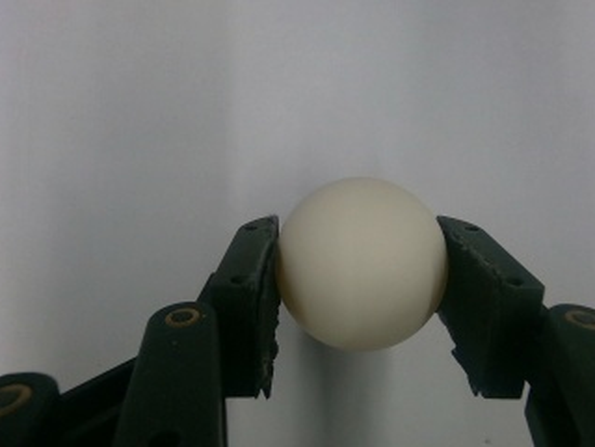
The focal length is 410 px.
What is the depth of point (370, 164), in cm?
14.1
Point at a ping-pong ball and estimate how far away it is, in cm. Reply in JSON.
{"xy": [361, 278], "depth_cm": 7.2}
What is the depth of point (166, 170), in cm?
14.1
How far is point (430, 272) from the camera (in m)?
0.08
